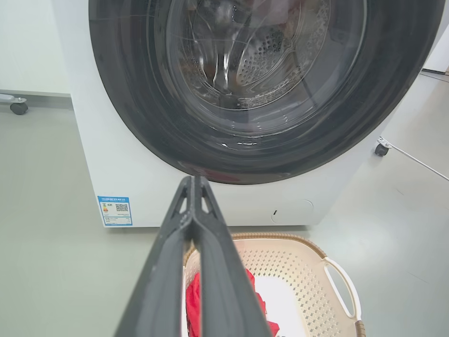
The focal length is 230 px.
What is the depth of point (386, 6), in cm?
30.6
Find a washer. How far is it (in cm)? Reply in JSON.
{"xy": [238, 88], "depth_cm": 44.1}
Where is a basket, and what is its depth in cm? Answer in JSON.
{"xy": [287, 262], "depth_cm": 51.3}
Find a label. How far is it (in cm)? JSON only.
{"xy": [115, 207], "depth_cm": 56.4}
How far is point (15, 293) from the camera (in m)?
0.47
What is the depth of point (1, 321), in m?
0.43
